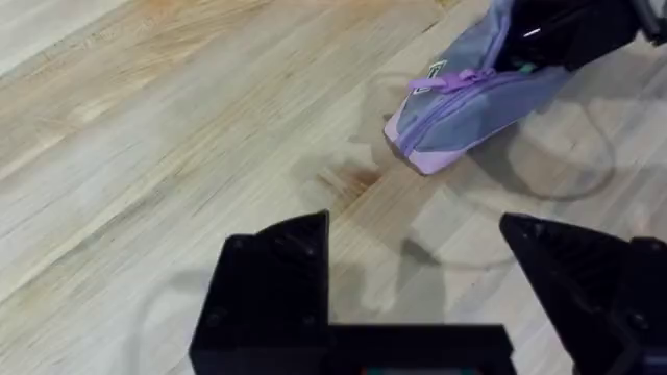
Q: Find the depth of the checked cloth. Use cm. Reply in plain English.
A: There isn't a checked cloth in this view.
Q: What's the range from the camera to the spot at pixel (467, 146)? Use cm. Reply in plain English.
A: From where the picture was taken, the spot at pixel (467, 146) is about 37.5 centimetres away.
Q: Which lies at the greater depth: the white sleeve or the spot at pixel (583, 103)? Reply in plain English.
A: I don't see any white sleeve in this image.
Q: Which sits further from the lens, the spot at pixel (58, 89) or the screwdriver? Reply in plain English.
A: There isn't a screwdriver in this view.
Q: quick check: the spot at pixel (267, 47) or the bag closer to cam? Reply in plain English.
A: Of the spot at pixel (267, 47) and the bag, the lower depth value goes to the bag.
Q: Report the depth value at the spot at pixel (348, 98). Use cm. Reply in plain English.
A: The spot at pixel (348, 98) has a depth from the camera of 40.5 centimetres.
